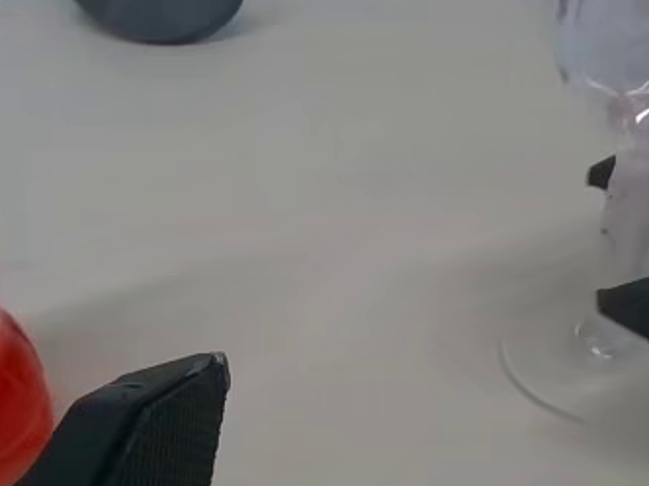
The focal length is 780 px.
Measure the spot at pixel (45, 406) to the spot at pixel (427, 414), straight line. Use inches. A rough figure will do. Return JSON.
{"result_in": 4}
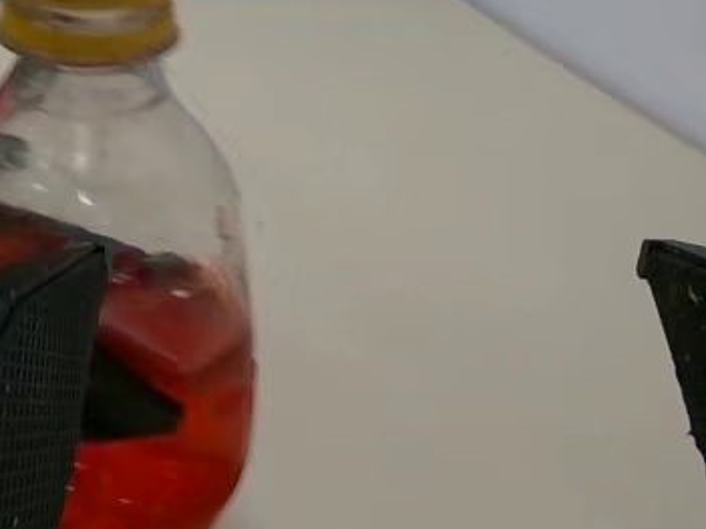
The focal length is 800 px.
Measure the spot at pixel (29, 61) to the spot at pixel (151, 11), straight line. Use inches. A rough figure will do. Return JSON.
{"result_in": 1}
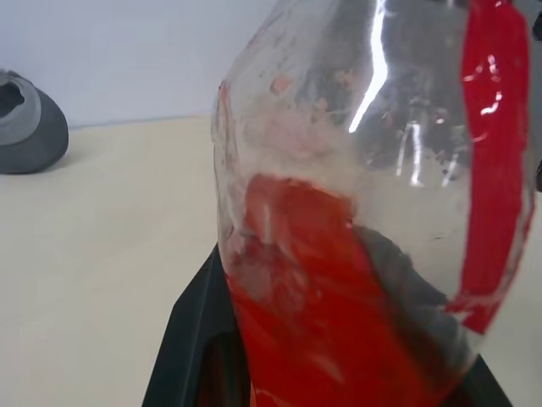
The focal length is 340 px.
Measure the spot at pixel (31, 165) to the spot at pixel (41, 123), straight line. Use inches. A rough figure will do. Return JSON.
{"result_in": 2}
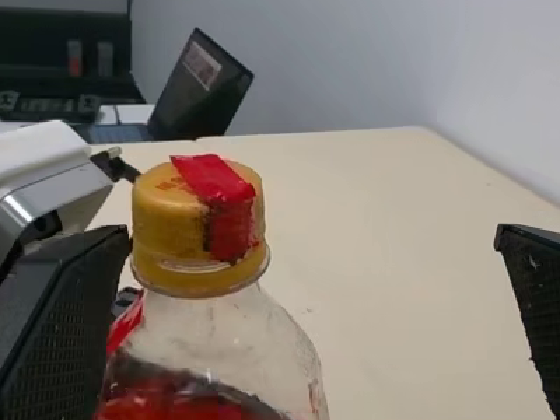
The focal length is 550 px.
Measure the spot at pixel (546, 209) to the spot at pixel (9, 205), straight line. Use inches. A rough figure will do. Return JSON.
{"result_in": 27}
